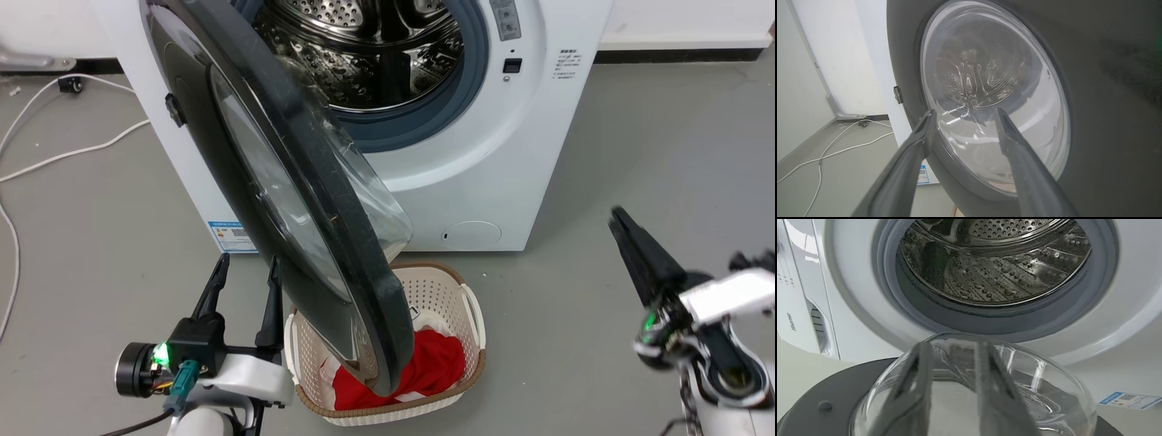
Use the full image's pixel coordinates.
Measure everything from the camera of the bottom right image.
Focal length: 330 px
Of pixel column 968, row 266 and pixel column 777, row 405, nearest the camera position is pixel column 968, row 266.
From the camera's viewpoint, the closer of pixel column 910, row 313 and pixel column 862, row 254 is pixel column 862, row 254.
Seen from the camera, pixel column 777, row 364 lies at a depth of 1195 millimetres.
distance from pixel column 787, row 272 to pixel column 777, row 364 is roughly 881 millimetres
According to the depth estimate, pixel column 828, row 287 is 491 millimetres from the camera.
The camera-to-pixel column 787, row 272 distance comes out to 475 millimetres.
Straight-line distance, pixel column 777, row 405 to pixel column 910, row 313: 855 millimetres.
